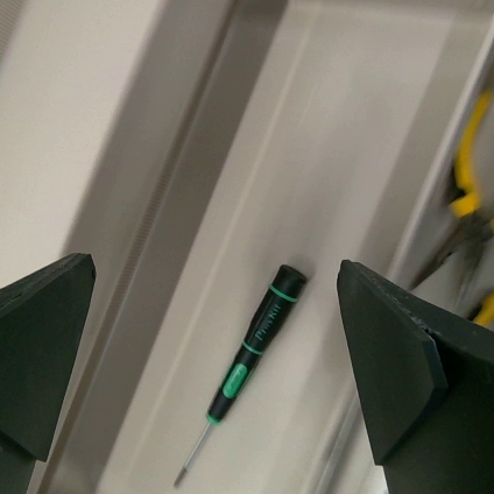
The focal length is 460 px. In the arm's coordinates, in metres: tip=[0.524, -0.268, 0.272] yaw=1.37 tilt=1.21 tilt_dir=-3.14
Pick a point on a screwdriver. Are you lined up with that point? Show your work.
Screwdriver: pixel (283, 293)
Where the gripper would land if it went straight down: (318, 299)
Error right in the image: about -0.016 m
Error up in the image: about 0.004 m
Image right, in the arm's axes = (cos(yaw), sin(yaw)) = (cos(1.37), sin(1.37)) = (0.199, 0.980)
Image up, in the arm's axes = (-sin(yaw), cos(yaw)) = (-0.980, 0.199)
Move = error right * image right + error up * image up = -0.016 * (0.199, 0.980) + 0.004 * (-0.980, 0.199) = (-0.007, -0.015) m
New position = tip + move = (0.524, -0.268) + (-0.007, -0.015) = (0.517, -0.283) m
Distance to move = sqrt((-0.007)^2 + (-0.015)^2) = 0.017 m
Lined up (within 0.02 m)? 0.017 < 0.02, so yes
